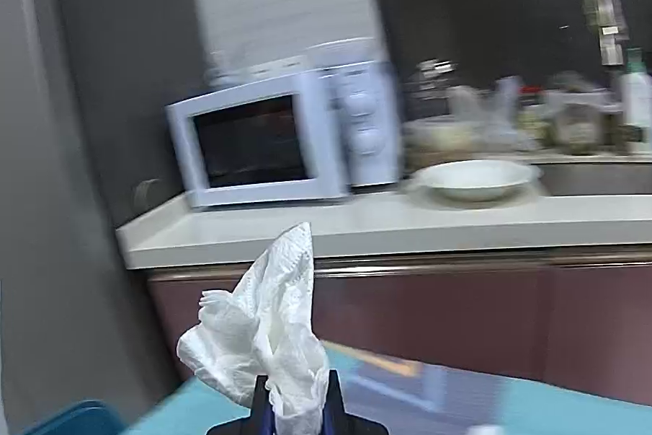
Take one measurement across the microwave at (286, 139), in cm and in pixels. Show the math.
Real size ≈ 24.1 cm
Edge pixels: (277, 76), (296, 201)
Apparent size = √((296 - 277)² + (201 - 76)²) = 126 px
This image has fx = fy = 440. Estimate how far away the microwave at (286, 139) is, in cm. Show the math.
Depth = focal length × real size / apparent size = 440 × 24.1 / 126 = 84.2 cm
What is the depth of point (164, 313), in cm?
87.9
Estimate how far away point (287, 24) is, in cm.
110.8
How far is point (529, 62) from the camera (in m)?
1.030
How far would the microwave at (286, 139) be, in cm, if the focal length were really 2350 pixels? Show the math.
Depth = focal length × real size / apparent size = 2350 × 24.1 / 126 = 449.5 cm
